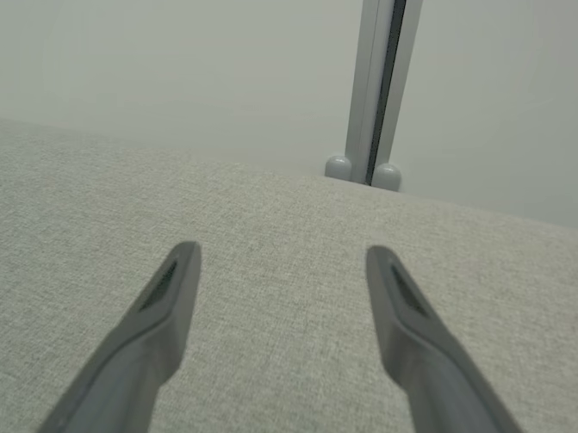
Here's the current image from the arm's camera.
<question>Measured from the camera, is the spot at pixel (469, 217) farther than the spot at pixel (489, 84)? Return a boolean.</question>
<answer>False</answer>
<question>Calculate the distance from the spot at pixel (7, 150) to the spot at pixel (235, 245). Answer in cm.</question>
<answer>23.8 centimeters</answer>
<question>Can you tell how far the spot at pixel (7, 150) is from the camera? Answer in cm.</question>
<answer>34.2 centimeters</answer>
<question>Need depth of the spot at pixel (420, 0) from the camera. Answer in cm.</question>
<answer>47.3 centimeters</answer>
